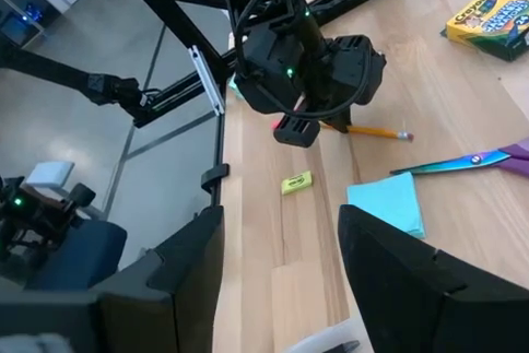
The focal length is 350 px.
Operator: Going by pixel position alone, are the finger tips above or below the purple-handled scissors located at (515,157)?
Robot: below
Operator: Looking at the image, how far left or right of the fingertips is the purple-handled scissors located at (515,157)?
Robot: 10.4 in right
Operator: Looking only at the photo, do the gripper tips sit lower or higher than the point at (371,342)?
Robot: higher
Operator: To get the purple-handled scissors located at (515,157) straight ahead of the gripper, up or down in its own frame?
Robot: down
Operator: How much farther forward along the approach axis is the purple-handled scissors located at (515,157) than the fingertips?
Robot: approx. 9.4 in
